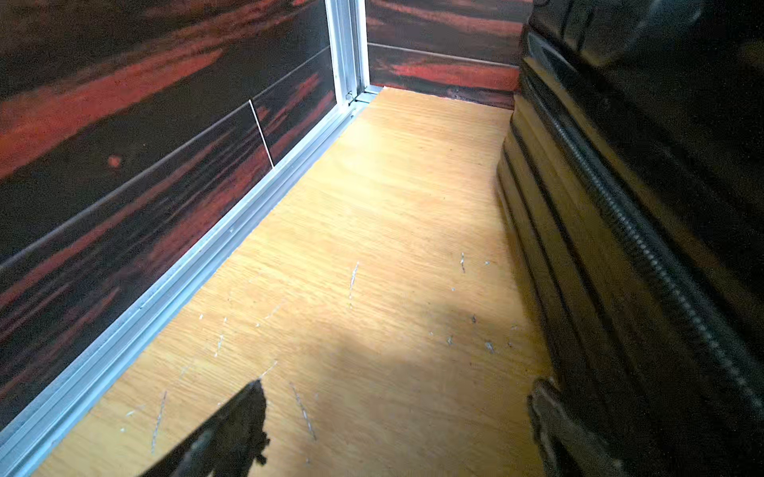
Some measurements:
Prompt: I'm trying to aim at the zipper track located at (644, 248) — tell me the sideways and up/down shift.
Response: Right 3.2 inches, up 1.9 inches

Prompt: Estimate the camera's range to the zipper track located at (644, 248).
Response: About 3.3 inches

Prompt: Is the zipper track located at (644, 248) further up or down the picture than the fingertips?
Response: Up

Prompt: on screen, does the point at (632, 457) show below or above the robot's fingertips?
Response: Below

